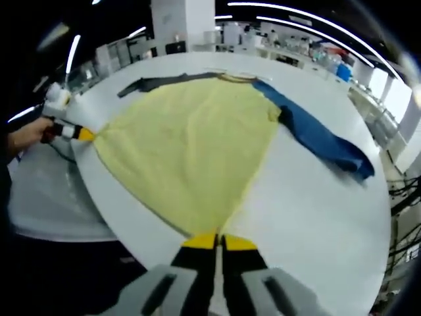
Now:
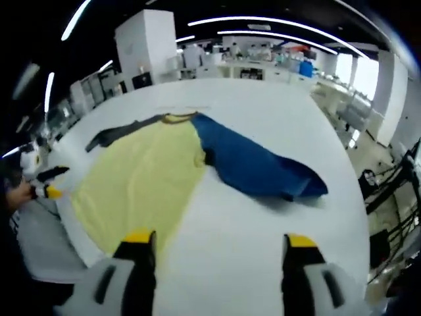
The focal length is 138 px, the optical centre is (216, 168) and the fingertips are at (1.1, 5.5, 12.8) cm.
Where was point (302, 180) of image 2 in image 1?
[356, 159]
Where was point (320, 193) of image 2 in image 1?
[369, 174]
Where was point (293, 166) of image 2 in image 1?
[348, 147]
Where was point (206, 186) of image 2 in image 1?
[281, 140]
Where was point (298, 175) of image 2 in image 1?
[352, 154]
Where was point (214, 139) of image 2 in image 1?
[281, 104]
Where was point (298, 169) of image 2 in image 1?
[352, 150]
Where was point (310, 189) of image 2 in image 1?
[362, 169]
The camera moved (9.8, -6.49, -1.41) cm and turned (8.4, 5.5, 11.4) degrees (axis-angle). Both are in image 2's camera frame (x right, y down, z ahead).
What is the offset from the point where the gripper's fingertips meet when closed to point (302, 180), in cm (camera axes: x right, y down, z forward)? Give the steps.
In image 1: (356, 159)
Lens distortion: too large to triangulate
Estimated depth ≈ 21.1 cm
Right of the camera ≈ 15.1 cm
Down from the camera ≈ 2.0 cm
From the fingertips = (right, down, depth) - fingertips = (15.1, 2.0, 21.1) - (1.1, 5.5, 12.8) = (14.0, -3.5, 8.3) cm
If I closed now, would that point be between the fingertips? no
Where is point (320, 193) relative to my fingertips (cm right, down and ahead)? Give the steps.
In image 1: (369, 174)
Lens distortion: too large to triangulate
Estimated depth ≈ 18.0 cm
Right of the camera ≈ 17.2 cm
Down from the camera ≈ 4.0 cm
From the fingertips = (right, down, depth) - fingertips = (17.2, 4.0, 18.0) - (1.1, 5.5, 12.8) = (16.1, -1.5, 5.2) cm
If I closed now, would that point be between the fingertips? no
